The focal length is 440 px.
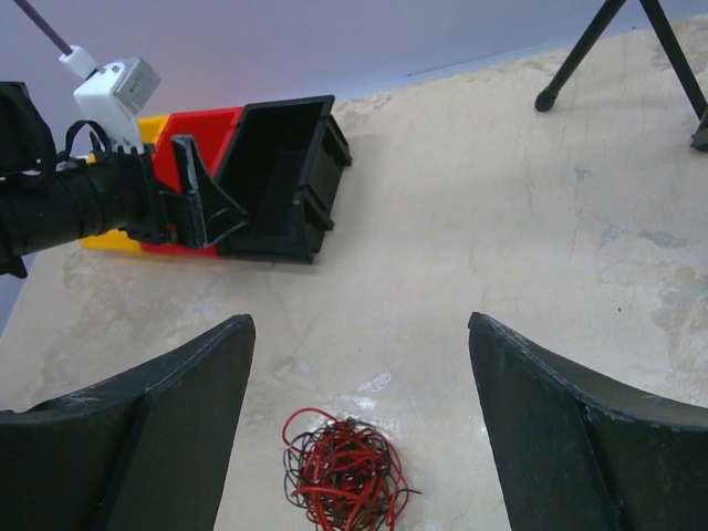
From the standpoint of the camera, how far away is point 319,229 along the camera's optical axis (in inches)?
18.69

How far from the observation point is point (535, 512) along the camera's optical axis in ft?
0.299

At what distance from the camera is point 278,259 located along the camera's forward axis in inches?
18.76

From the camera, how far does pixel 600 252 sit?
37.8cm

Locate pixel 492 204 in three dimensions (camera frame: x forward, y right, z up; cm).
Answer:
(43.6, 13.0, 6.8)

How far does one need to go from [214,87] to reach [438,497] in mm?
588

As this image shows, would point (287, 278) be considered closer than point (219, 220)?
No

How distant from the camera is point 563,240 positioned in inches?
15.54

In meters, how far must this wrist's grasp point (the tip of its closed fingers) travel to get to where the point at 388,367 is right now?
0.261

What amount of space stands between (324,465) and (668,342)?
0.279 metres

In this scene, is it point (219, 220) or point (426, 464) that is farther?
point (219, 220)

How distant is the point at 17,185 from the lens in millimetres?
300

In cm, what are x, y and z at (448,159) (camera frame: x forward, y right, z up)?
(47.8, 9.4, 12.4)

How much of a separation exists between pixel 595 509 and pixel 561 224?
0.373 metres

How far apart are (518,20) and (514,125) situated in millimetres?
139

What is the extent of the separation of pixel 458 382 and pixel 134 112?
0.351 metres

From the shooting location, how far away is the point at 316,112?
48.5 cm

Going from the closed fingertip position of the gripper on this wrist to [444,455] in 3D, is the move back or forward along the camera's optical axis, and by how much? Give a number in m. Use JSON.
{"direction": "forward", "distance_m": 0.202}

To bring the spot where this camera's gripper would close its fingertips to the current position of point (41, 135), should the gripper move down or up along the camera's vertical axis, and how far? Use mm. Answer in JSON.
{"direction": "up", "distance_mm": 114}

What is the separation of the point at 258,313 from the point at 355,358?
0.130m

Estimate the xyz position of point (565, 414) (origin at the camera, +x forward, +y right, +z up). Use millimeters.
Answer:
(78, 36, -26)

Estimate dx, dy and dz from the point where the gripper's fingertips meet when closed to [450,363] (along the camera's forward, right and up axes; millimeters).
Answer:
(232, 79, -62)

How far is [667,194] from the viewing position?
38.0 centimetres

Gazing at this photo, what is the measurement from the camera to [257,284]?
494 mm

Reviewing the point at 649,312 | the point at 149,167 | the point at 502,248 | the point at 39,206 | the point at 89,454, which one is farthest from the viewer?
the point at 502,248

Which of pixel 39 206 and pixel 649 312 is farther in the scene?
pixel 649 312

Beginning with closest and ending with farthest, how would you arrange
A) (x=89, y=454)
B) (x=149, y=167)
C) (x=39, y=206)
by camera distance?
(x=89, y=454), (x=39, y=206), (x=149, y=167)
